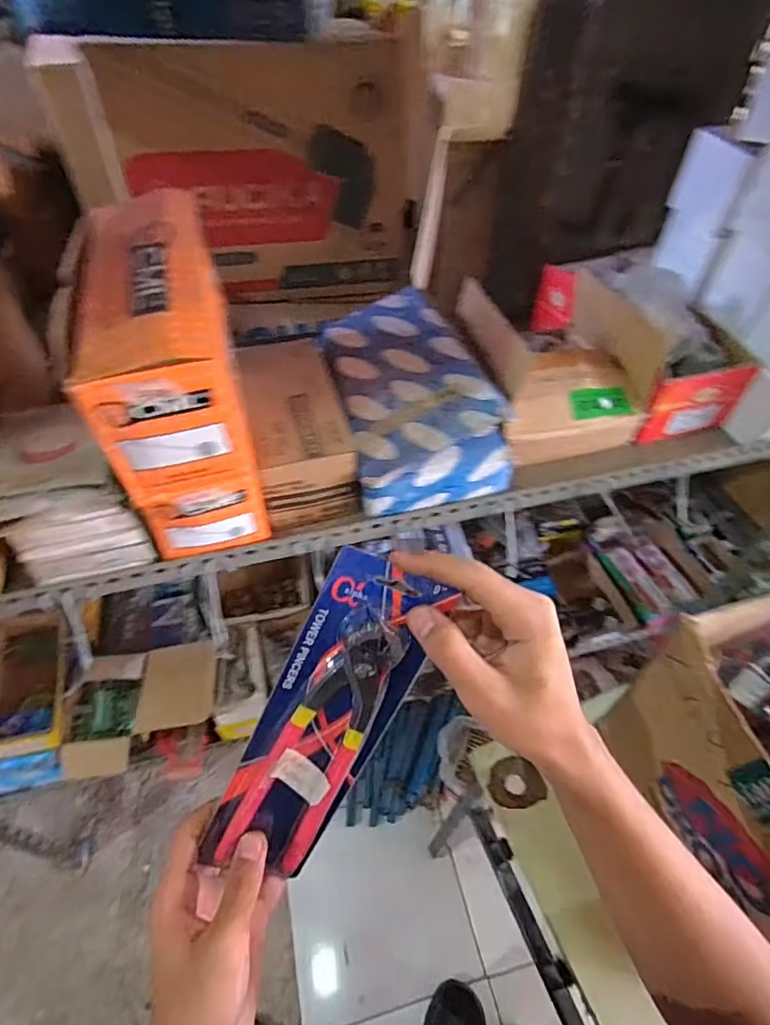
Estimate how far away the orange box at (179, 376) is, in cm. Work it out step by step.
Edges: (117, 205), (188, 558)
Real size ≈ 39.3 cm
Size in the image = √((188 - 117)² + (558 - 205)²) = 360 px
Focal length ≈ 520 px
Distance from the camera = focal length × real size / size in the image = 520 × 39.3 / 360 = 56.8 cm
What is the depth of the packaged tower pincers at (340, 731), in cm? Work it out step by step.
Edges: (372, 553), (222, 866)
Real size ≈ 22.4 cm
Size in the image = √((372 - 222)² + (866 - 553)²) = 347 px
Distance from the camera = focal length × real size / size in the image = 520 × 22.4 / 347 = 33.6 cm
